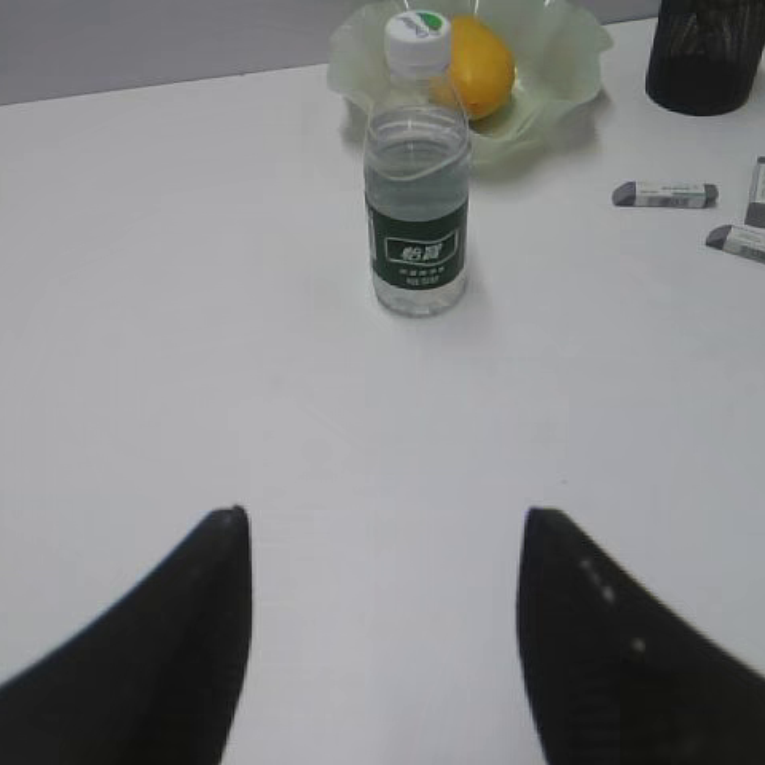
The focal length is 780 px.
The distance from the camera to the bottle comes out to 40.1cm.
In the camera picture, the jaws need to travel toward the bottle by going up.
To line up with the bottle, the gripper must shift right.
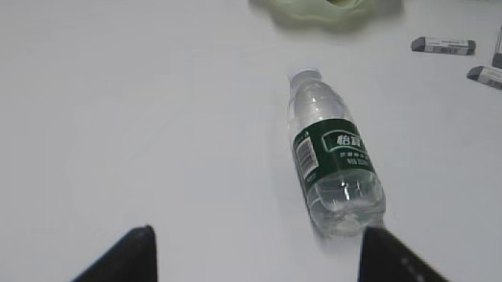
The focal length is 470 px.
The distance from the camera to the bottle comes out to 36.2cm.
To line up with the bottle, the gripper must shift right.
